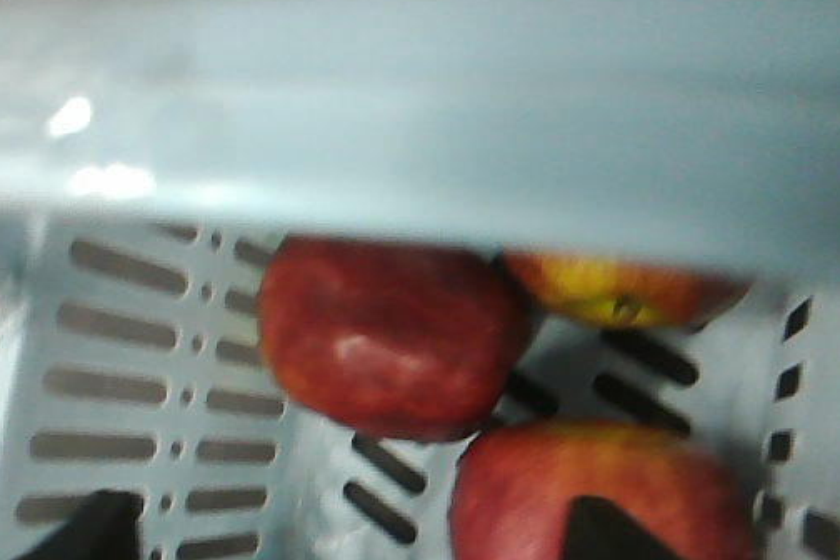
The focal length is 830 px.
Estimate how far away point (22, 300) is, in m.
0.195
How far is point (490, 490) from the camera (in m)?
0.224
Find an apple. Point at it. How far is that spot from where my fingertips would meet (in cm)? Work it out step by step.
Where the fingertips would meet: at (359, 559), depth ≈ 12.0 cm
Apple: at (399, 340), depth ≈ 23.5 cm
Ahead = object depth − fingertip depth = 23.5 − 12.0 = 11.5 cm
Right of the fingertips ≈ 1.1 cm
Down from the fingertips ≈ -3.3 cm
Distance = √(ahead² + right² + down²) = √(11.5² + 1.1² + (-3.3)²) = 12.0 cm
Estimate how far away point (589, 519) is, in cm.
10.9
